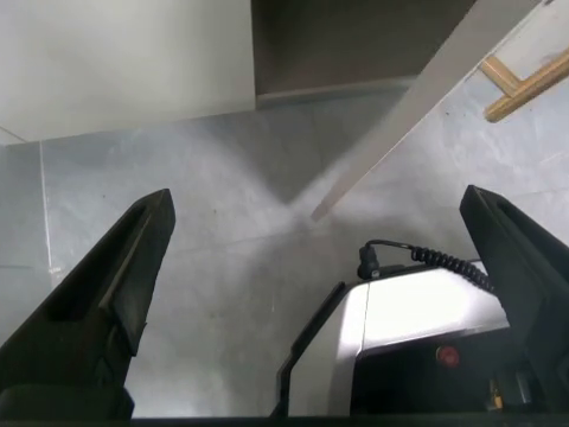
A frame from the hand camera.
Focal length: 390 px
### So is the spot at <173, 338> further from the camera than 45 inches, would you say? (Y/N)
N

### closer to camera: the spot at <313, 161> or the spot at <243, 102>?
The spot at <243, 102>, by the look of it.

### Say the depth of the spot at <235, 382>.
Maybe 28.9 inches.

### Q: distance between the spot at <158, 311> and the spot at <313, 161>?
~16.8 inches

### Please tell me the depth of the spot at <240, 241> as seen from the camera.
About 30.5 inches.

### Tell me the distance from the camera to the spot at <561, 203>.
That's 32.3 inches.

